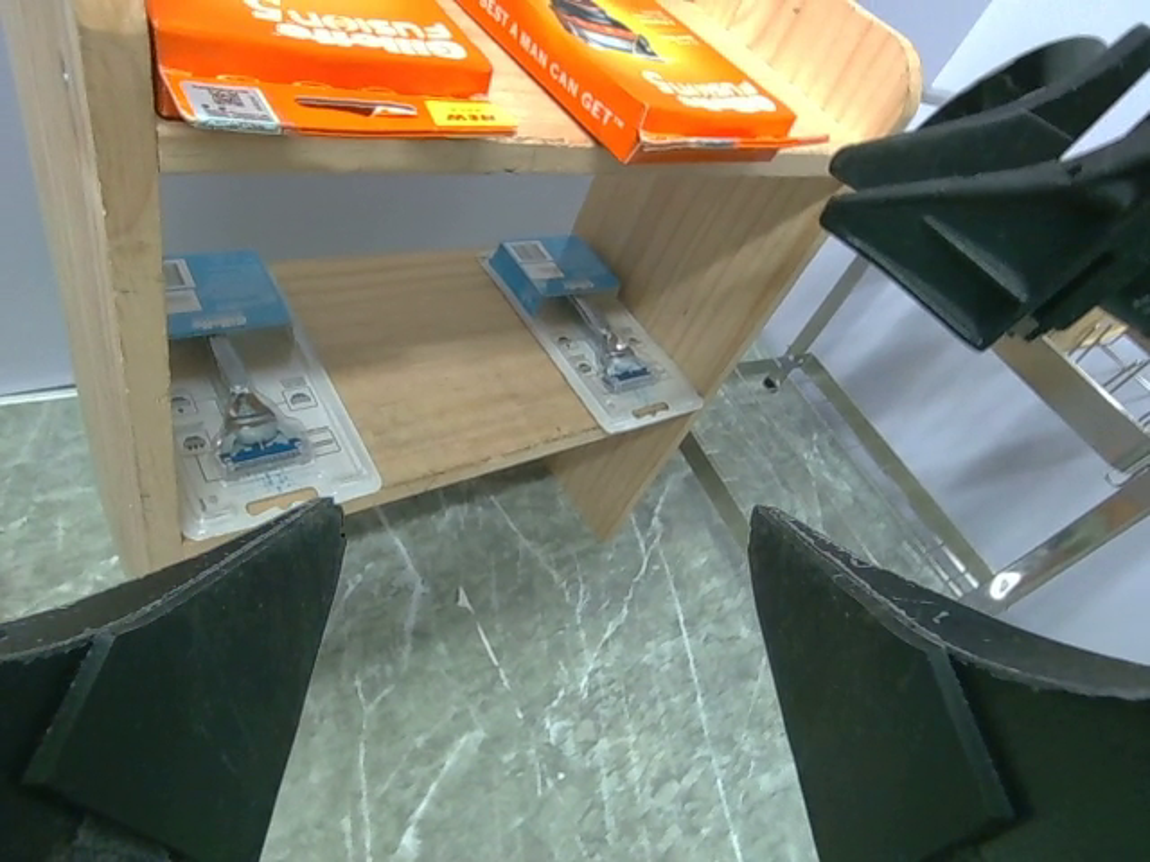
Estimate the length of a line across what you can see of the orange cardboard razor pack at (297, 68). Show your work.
Actual size: about 9.7 cm
Opposite edges: (157, 68), (491, 68)
Size in pixels = 491 - 157 = 334 px
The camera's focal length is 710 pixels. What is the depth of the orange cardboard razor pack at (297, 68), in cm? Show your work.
Depth = focal length * actual size / size in pixels = 710 * 9.7 / 334 = 20.6 cm
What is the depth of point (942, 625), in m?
0.083
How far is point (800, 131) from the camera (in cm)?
38.2
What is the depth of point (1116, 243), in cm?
23.3
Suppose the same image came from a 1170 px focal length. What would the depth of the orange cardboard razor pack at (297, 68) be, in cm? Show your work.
Depth = focal length * actual size / size in pixels = 1170 * 9.7 / 334 = 34.0 cm
